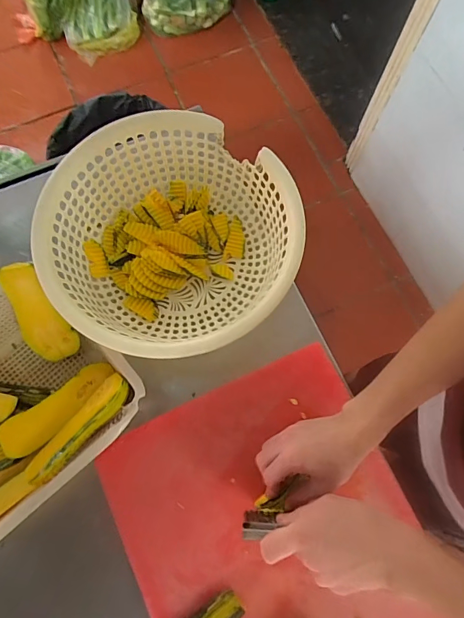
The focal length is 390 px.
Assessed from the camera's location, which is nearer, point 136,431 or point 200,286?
point 136,431

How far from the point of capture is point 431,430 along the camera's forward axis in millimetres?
499

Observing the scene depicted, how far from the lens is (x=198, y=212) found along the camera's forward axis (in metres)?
0.615

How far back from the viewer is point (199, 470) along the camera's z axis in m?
0.527

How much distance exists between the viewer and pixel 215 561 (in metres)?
0.501

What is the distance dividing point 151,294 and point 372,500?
0.419 metres

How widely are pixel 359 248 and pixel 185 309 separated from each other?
3.847ft

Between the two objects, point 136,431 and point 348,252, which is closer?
point 136,431

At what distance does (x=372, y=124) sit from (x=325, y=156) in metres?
0.390

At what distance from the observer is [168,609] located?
0.488 metres

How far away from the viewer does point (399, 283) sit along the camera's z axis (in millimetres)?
1561

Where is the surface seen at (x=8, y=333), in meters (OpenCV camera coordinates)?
(-0.346, 0.038, 0.610)

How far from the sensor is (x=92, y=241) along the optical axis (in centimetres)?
60.8

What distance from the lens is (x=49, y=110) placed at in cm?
203.1

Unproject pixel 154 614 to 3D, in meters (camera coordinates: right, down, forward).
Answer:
(-0.097, 0.381, 0.489)

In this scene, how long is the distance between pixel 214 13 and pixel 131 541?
93.94 inches

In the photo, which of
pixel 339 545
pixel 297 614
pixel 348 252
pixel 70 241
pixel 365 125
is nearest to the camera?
pixel 339 545

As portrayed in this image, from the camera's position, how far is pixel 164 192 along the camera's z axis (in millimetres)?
662

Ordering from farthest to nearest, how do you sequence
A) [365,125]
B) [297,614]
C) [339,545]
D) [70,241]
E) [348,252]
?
[348,252] > [365,125] > [70,241] > [297,614] > [339,545]

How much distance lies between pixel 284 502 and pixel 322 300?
1.127 meters

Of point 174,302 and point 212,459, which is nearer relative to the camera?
point 212,459

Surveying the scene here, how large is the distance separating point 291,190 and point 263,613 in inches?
20.98

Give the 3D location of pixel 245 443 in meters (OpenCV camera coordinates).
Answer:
(0.019, 0.183, 0.532)
